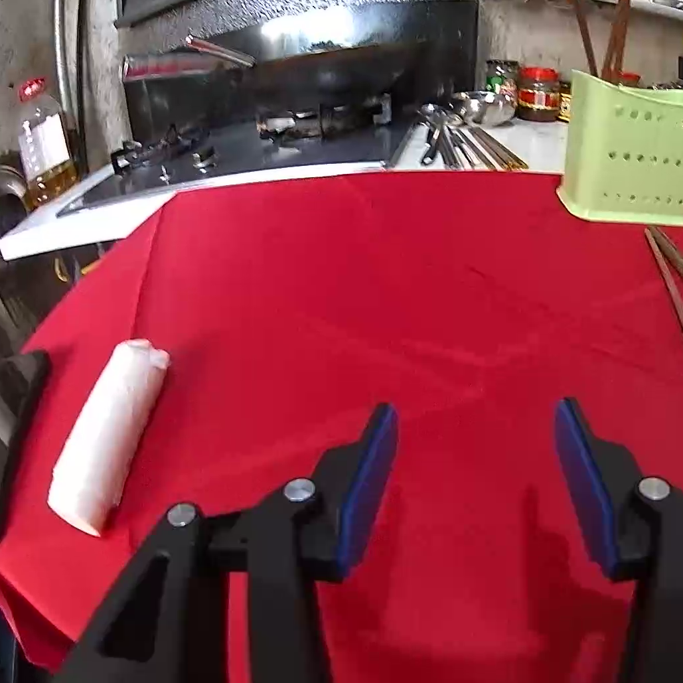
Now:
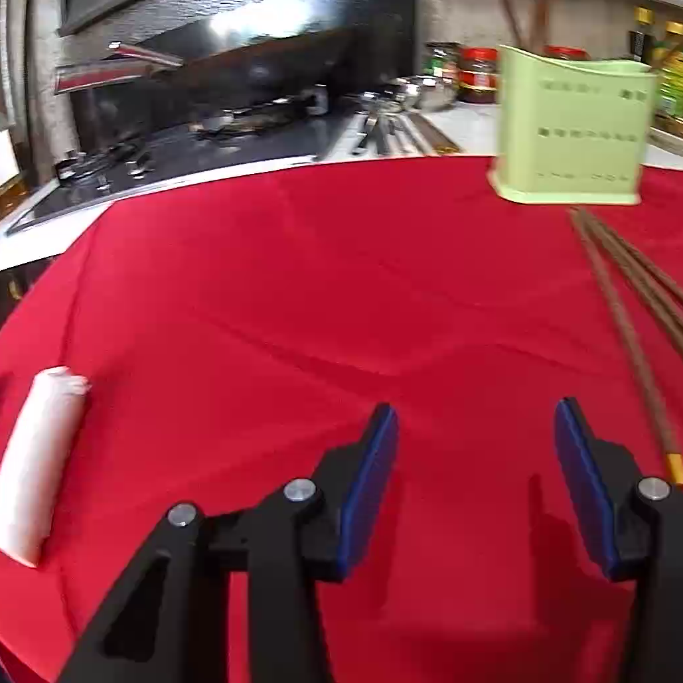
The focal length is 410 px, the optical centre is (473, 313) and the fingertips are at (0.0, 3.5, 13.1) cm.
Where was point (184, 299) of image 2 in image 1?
[264, 288]
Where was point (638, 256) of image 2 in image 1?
out of view
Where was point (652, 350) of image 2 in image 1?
out of view
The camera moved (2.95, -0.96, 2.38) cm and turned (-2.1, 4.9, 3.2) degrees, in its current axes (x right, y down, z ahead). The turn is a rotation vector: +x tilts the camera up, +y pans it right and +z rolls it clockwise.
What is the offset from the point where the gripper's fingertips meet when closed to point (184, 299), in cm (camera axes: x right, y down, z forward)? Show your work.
Same point in image 1: (264, 288)
Lens distortion: too large to triangulate
Depth by eye ≈ 23.4 cm
Right of the camera ≈ -20.2 cm
Down from the camera ≈ -1.0 cm
From the fingertips = (right, down, depth) - fingertips = (-20.2, -1.0, 23.4) - (0.0, 3.5, 13.1) = (-20.2, -4.5, 10.3) cm
Would closing now pinch that exact spot? no
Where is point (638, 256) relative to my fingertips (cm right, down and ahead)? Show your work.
Same point in image 1: out of view, so can't triangulate
Depth by eye ≈ 28.9 cm
Right of the camera ≈ 12.4 cm
Down from the camera ≈ -4.3 cm
From the fingertips = (right, down, depth) - fingertips = (12.4, -4.3, 28.9) - (0.0, 3.5, 13.1) = (12.4, -7.8, 15.8) cm
Would closing now pinch that exact spot? no
